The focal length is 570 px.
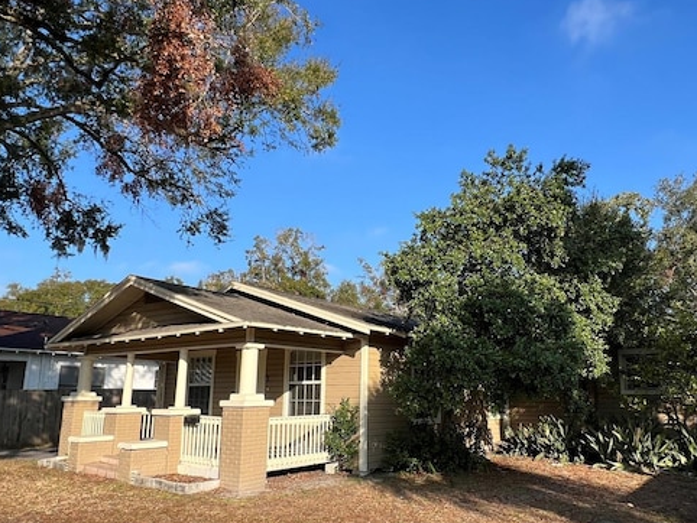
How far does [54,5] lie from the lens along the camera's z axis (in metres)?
6.95

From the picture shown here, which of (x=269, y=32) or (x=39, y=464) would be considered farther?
(x=39, y=464)

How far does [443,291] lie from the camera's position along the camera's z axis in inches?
459

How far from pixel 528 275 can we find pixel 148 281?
26.4 feet

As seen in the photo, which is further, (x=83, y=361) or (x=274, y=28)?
(x=83, y=361)

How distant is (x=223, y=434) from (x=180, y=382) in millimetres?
1827

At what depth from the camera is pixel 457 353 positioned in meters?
10.8

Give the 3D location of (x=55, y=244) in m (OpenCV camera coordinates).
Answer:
(-5.28, -0.28, 10.69)

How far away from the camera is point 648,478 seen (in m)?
11.4

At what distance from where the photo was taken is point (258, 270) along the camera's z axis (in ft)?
118

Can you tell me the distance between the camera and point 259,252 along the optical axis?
35932 mm

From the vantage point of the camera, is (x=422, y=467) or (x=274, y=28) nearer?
(x=274, y=28)

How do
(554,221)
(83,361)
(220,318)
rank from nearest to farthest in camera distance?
(220,318) → (554,221) → (83,361)

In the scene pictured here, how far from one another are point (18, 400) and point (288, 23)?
1407cm

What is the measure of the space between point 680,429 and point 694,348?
6.75 ft

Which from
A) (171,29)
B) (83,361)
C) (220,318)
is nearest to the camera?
(171,29)

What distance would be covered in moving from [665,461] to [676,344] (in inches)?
107

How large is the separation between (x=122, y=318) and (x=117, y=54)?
7.76 m

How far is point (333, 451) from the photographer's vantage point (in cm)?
1162

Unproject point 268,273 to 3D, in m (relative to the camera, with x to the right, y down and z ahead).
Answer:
(-4.97, 0.81, 35.98)

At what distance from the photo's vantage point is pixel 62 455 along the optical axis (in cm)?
1349

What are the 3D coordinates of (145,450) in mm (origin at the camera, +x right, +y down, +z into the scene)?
(-3855, 3607, 10932)

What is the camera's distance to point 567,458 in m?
13.5
